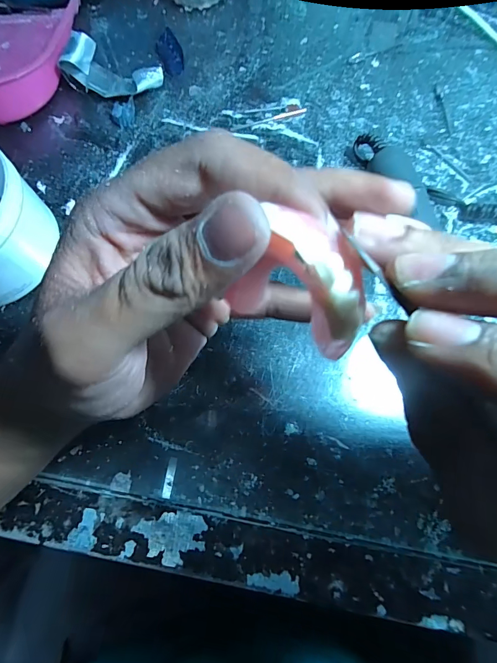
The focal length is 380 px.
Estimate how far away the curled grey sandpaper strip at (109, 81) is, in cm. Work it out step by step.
Edge pixels: (66, 45), (161, 86)
True size ≈ 8.0 cm
Size in pixels = √((161 - 66)² + (86 - 45)²) = 103 px
Depth = focal length × true size / size in pixels = 380 × 8.0 / 103 = 29.5 cm
